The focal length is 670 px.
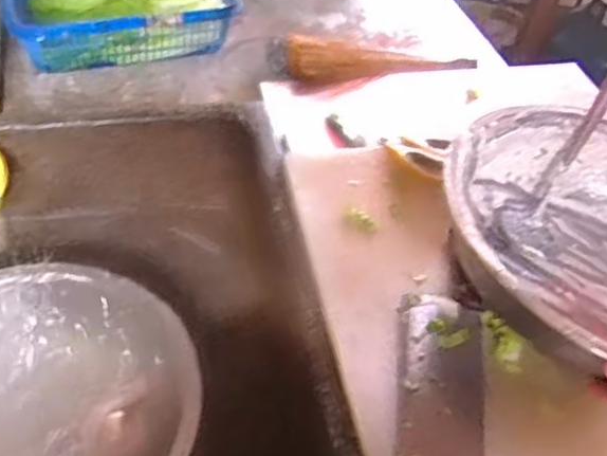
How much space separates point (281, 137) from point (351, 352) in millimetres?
338

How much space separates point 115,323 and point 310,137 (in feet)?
1.098

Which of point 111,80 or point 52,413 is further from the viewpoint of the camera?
point 111,80

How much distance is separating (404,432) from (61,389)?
1.087ft

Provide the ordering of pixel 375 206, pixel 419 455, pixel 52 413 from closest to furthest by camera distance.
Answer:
pixel 419 455 < pixel 52 413 < pixel 375 206

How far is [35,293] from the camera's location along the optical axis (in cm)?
72.3

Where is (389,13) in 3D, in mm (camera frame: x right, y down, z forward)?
(160, -402, 1252)

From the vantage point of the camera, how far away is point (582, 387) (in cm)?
61.6

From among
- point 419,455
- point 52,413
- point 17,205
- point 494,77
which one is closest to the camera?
point 419,455

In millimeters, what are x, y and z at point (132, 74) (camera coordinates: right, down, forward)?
(-262, -235, 1001)

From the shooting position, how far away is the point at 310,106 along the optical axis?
88.8 cm

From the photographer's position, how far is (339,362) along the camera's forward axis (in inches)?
24.55

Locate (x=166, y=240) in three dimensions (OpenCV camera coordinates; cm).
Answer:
(-19.7, 1.8, 94.8)

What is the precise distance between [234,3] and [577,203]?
1.889 ft

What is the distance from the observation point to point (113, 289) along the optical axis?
0.749 meters

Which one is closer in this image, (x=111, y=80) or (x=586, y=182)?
(x=586, y=182)

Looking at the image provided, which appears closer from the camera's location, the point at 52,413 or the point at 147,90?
the point at 52,413

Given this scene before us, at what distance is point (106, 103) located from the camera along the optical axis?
0.932m

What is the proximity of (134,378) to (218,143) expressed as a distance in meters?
0.347

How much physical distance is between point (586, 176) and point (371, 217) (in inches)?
10.49

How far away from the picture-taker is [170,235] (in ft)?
3.100

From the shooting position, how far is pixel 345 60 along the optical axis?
3.165 ft

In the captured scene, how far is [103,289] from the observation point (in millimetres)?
747
